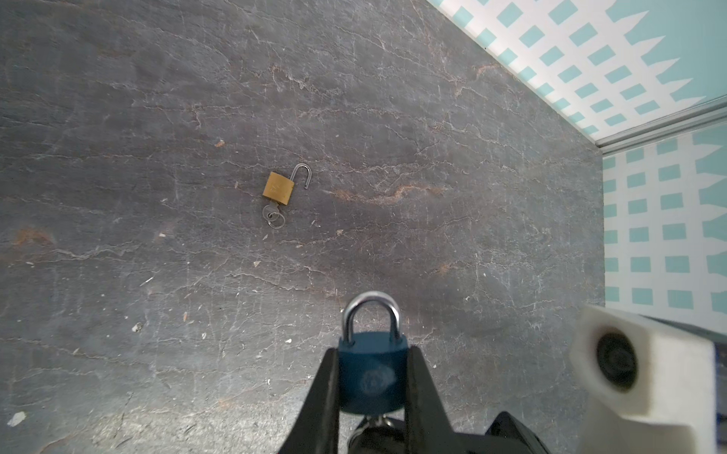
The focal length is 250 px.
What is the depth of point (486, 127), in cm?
42.1
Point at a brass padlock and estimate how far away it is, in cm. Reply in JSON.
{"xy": [278, 188], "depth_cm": 25.0}
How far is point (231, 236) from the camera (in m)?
0.235
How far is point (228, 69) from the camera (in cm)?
25.4
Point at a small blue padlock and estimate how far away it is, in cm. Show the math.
Pixel: (372, 353)
Opposite edges: (339, 352), (406, 352)
Size in pixels = 406 − 339 = 67 px
Real size ≈ 2.3 cm
Depth = focal length × real size / size in pixels = 250 × 2.3 / 67 = 8.6 cm
